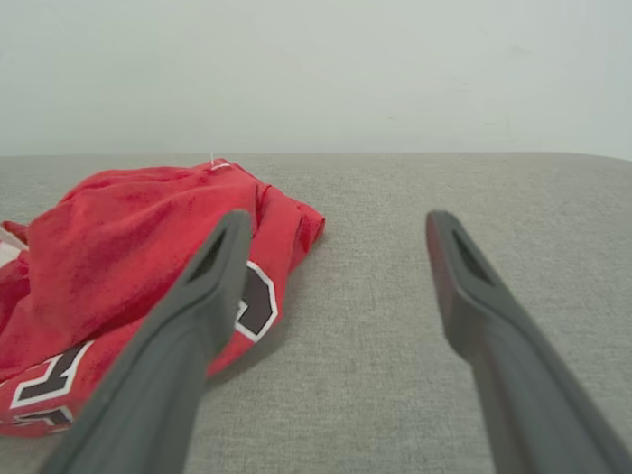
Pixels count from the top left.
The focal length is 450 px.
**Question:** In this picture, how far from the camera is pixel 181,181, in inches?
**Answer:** about 9.5 in

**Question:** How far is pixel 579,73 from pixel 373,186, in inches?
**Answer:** about 14.8 in

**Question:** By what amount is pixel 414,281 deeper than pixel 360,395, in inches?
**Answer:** about 2.3 in

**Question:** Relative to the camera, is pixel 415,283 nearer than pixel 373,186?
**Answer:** yes

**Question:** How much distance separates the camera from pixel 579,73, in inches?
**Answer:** about 21.5 in

